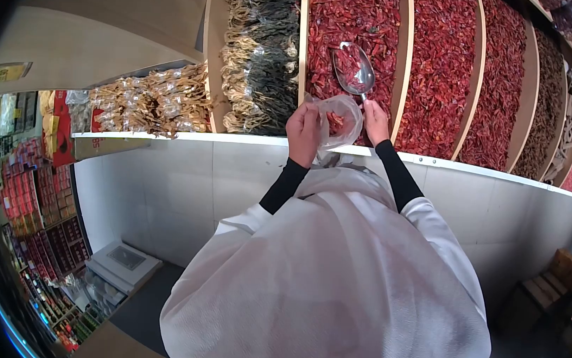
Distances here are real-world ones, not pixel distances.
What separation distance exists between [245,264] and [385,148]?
0.406 m

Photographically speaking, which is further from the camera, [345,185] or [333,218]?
[345,185]

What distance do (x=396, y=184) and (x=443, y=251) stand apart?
0.198m

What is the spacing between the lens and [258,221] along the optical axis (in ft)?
1.343

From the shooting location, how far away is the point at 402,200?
434 millimetres

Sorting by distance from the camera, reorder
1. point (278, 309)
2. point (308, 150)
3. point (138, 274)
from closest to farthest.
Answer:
point (278, 309), point (308, 150), point (138, 274)

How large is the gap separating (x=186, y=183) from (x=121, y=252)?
1.622 metres

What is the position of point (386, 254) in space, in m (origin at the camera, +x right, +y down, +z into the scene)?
(0.140, 0.107, 0.268)

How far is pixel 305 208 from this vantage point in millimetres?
378

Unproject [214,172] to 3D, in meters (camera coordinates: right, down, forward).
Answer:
(-0.567, -0.048, 1.662)

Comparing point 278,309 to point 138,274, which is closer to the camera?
point 278,309

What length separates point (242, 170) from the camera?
1.687 meters

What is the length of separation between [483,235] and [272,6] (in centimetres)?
254.4

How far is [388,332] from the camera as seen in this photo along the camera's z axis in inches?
5.86

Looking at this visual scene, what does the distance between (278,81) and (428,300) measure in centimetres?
61.2

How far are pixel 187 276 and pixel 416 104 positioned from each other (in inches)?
25.41

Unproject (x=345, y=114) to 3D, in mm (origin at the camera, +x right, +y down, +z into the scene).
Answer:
(148, -161, 513)

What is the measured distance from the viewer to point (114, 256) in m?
1.994

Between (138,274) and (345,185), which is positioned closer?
(345,185)

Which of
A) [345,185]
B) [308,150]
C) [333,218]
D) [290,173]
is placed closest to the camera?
[333,218]

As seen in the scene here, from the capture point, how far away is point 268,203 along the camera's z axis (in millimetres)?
423

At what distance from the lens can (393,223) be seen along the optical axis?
36.5 cm

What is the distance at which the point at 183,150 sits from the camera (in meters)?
1.640
